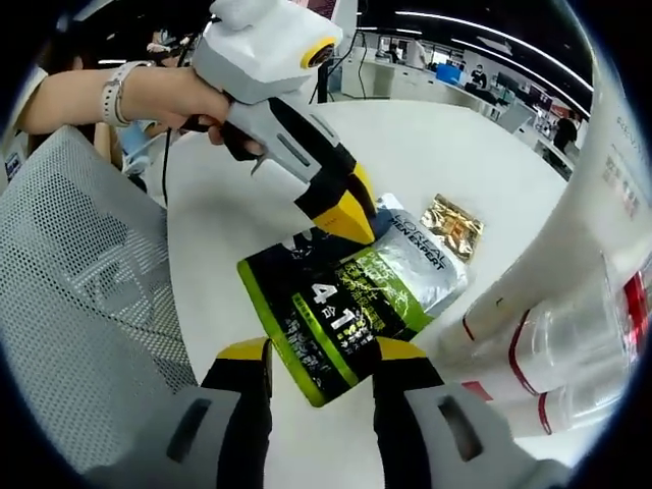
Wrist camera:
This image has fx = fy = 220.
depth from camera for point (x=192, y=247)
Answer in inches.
6.6 inches
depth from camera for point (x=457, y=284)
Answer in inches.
5.6 inches
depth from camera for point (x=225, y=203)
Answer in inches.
7.9 inches
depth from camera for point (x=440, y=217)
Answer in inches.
7.6 inches
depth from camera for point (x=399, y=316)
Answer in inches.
5.1 inches
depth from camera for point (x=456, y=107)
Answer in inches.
25.2 inches
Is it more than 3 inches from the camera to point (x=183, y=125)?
yes
